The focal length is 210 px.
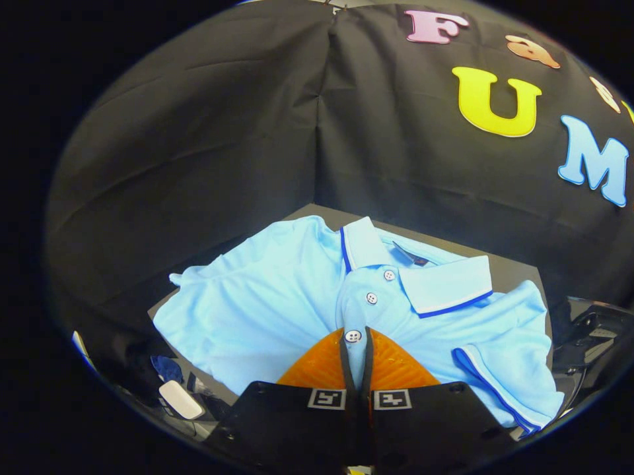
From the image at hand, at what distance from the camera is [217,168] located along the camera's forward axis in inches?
20.82

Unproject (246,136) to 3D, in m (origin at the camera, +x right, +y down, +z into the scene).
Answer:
(-0.223, -0.333, 0.530)

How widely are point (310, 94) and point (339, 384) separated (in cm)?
78.8

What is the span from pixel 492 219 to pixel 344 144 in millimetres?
574

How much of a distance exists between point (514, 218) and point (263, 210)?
82.5cm

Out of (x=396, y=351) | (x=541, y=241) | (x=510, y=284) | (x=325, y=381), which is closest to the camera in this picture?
(x=325, y=381)

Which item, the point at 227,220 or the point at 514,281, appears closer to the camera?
the point at 514,281

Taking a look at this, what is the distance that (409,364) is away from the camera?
0.274ft

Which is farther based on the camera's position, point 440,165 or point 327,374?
point 440,165

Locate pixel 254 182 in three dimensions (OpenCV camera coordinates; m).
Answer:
(-0.199, -0.191, 0.616)

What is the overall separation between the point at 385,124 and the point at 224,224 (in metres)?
0.614

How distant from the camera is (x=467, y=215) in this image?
56.6 centimetres

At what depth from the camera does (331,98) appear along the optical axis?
22.30 inches

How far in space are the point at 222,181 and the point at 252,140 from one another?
161mm

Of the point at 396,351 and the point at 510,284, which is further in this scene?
the point at 510,284

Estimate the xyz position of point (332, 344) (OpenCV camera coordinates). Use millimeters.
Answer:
(6, 74, 114)

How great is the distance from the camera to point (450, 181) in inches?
21.76

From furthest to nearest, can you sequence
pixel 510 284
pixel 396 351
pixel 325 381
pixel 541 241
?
pixel 541 241 > pixel 510 284 > pixel 396 351 > pixel 325 381

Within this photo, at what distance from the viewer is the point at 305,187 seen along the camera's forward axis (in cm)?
73.0

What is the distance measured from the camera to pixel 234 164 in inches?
21.78

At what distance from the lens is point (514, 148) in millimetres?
366

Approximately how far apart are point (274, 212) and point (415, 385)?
690 mm

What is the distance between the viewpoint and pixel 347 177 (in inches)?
27.95
